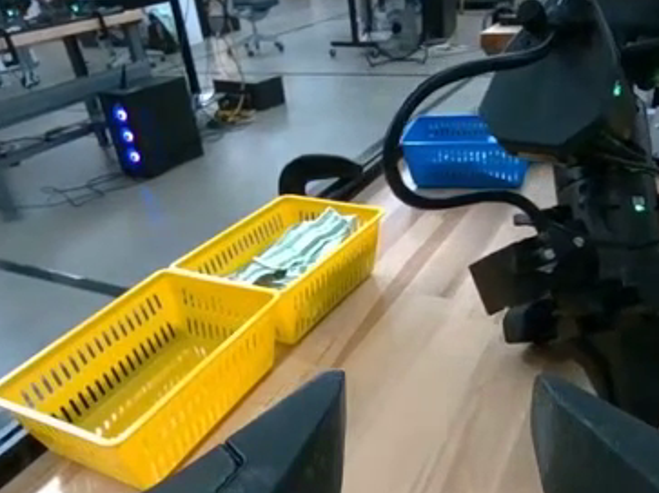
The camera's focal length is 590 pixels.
Question: Let me know the depth of the yellow bin seen at (124,394). Measure in millimeters. Return JSON.
Answer: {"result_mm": 414}

Question: Set the gripper width for the yellow bin seen at (124,394): how wide is it? Measure in millimeters. Return JSON.
Answer: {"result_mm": 163}

